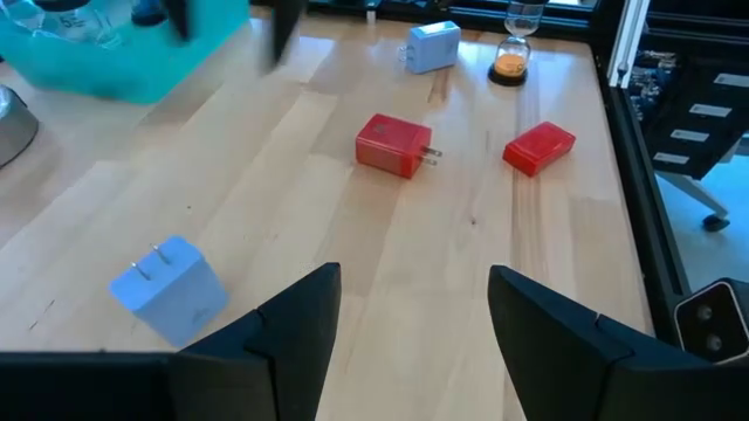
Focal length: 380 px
how far is the hand from the light blue block at (176, 299) at the finger tips
Use cm. Format: JSON
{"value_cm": 16.6}
How far must I translate sideways so my jaws align with the red charger block at (544, 142)? Use cm. Format: JSON Use signs: + is left.
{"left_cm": -14.2}
How far does the TCP still need to travel forward to reach the level of the red charger block at (544, 142)? Use cm. Format: JSON
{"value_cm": 25.3}
